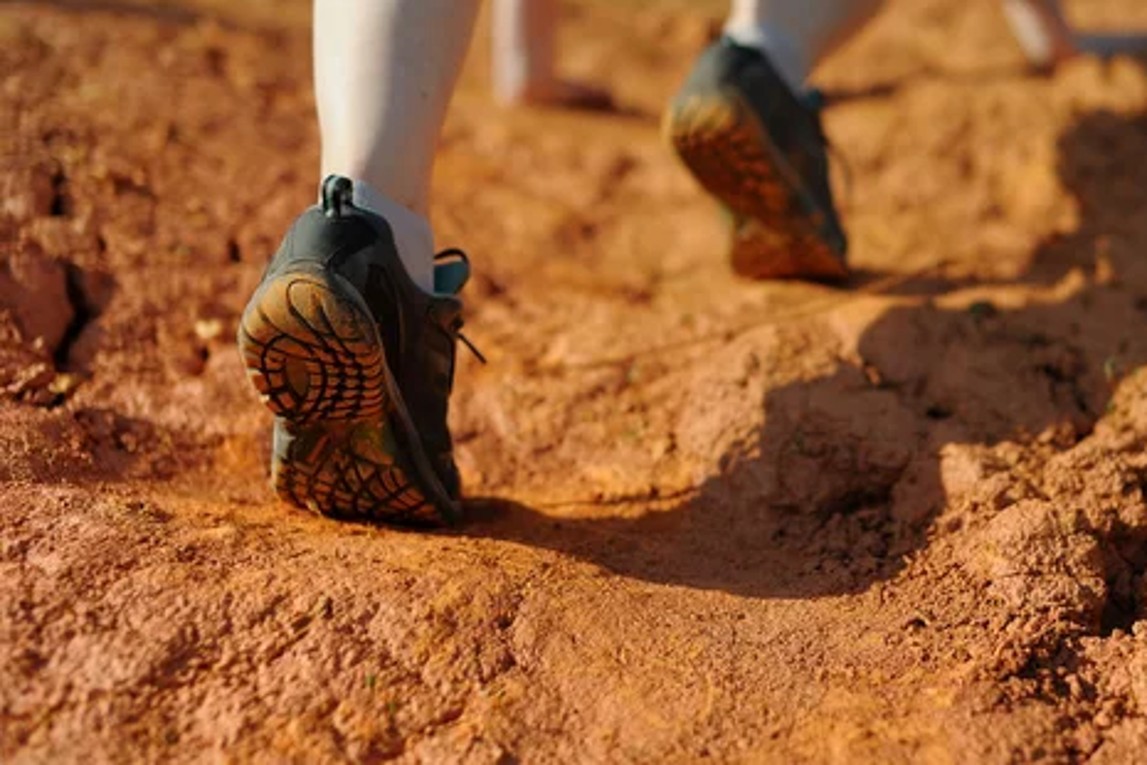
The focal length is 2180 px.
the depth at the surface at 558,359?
Somewhere near 1.57m.
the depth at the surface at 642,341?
Somewhere near 1.58m.
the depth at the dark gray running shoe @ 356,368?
Somewhere near 1.24m.
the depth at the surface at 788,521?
Somewhere near 1.40m.
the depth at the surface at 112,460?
Somewhere near 1.40m.
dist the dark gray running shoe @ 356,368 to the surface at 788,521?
Close to 0.31m.
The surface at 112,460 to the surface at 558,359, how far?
About 0.33m apart.
